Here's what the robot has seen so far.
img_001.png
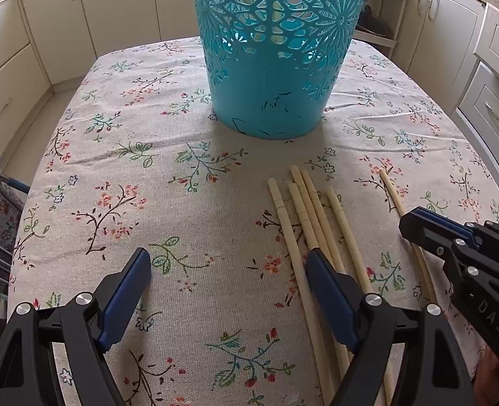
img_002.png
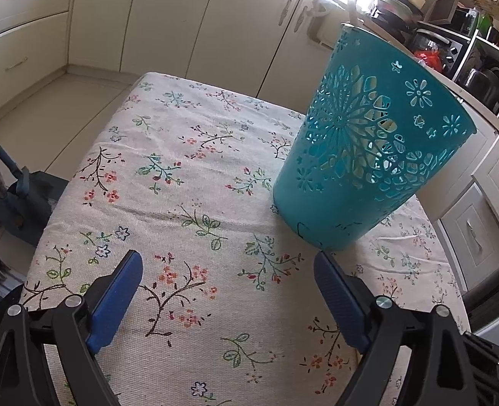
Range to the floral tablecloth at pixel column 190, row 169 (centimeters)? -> 19.5 centimeters
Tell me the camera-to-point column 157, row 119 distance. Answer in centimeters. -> 22.0 centimeters
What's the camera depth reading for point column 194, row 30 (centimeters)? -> 83.3 centimeters
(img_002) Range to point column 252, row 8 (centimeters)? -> 76.3 centimeters
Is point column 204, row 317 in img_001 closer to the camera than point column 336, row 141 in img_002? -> yes
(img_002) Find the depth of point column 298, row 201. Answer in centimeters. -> 18.4 centimeters
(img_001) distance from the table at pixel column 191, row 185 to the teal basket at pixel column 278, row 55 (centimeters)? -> 9.7 centimeters
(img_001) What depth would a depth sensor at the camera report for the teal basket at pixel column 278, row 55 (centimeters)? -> 11.5 centimeters
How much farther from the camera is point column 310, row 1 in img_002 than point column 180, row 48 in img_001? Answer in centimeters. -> 45.4 centimeters
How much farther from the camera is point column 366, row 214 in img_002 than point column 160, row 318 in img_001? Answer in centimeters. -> 5.6 centimeters
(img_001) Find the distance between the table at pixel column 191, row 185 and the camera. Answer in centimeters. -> 14.8 centimeters
